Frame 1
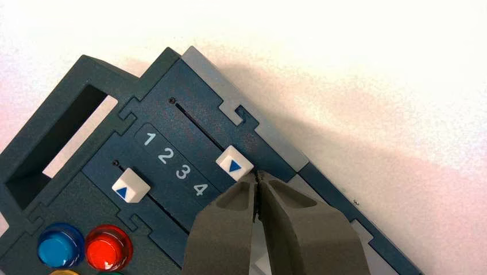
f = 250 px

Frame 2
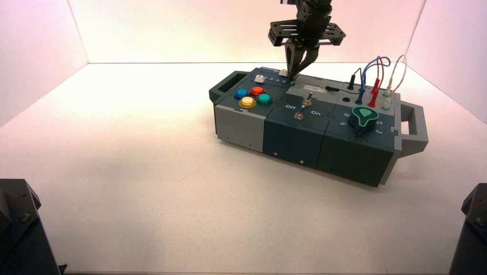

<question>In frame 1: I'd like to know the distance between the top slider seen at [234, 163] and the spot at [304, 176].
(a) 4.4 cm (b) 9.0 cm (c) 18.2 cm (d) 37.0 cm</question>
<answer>a</answer>
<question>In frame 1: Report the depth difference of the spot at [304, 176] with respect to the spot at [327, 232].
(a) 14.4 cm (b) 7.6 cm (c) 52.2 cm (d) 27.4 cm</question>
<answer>b</answer>
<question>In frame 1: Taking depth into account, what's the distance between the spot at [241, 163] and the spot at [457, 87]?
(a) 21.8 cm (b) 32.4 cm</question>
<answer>a</answer>
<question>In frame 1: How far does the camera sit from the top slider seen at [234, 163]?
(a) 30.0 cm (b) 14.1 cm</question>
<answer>b</answer>
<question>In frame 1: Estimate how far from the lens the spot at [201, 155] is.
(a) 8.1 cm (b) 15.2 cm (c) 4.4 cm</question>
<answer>b</answer>
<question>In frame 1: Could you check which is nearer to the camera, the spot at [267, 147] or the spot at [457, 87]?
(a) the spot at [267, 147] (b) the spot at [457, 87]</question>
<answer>a</answer>
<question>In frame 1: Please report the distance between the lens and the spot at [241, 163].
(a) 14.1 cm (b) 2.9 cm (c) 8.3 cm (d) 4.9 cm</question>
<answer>a</answer>
